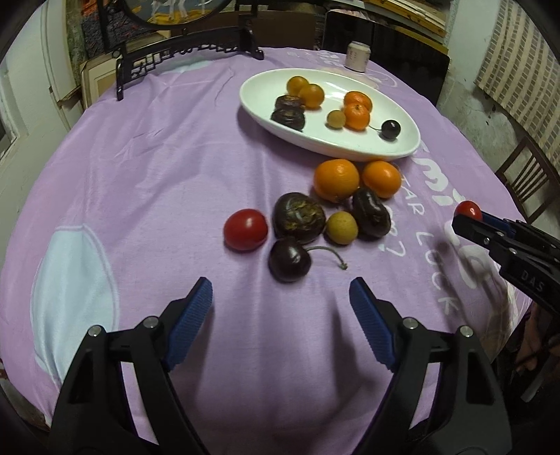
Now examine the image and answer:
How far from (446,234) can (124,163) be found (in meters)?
0.372

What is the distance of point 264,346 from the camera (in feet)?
0.385

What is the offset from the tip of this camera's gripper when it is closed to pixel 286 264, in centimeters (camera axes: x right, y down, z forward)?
(0.4, -0.8, 0.3)

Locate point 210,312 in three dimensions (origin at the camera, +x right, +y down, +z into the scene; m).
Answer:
(-0.046, 0.060, 0.128)

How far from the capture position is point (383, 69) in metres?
0.527

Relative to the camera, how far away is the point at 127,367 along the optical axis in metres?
0.094

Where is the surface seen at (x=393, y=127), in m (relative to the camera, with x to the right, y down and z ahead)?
(0.148, -0.123, 0.234)

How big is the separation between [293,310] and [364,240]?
8.4cm

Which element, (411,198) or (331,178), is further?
(411,198)

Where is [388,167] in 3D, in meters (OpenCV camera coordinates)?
(0.104, -0.052, 0.184)

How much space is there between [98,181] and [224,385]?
24.3cm

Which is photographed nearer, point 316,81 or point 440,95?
point 316,81

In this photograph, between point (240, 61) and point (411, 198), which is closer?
point (411, 198)

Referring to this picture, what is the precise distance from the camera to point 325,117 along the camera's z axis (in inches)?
10.45

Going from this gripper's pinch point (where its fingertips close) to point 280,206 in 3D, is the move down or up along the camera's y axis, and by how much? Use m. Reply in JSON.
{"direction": "up", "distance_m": 0.046}

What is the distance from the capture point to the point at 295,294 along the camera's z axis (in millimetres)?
141

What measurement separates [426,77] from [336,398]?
171.1cm

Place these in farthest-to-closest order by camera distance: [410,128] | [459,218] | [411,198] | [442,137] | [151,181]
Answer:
[442,137]
[410,128]
[411,198]
[151,181]
[459,218]

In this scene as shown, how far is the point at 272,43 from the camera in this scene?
89.4cm

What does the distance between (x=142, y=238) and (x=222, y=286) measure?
0.078m

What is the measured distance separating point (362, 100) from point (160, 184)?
0.914 ft

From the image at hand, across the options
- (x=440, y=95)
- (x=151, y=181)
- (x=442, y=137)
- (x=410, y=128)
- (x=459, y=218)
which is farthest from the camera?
(x=440, y=95)

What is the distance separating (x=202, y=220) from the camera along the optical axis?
165mm

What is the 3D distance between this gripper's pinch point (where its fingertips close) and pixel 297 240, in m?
0.029

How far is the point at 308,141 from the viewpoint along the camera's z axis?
18.8 centimetres

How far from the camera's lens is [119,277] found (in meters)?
0.128

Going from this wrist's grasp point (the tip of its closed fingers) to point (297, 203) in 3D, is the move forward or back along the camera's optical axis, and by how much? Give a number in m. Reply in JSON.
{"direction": "forward", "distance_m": 0.026}
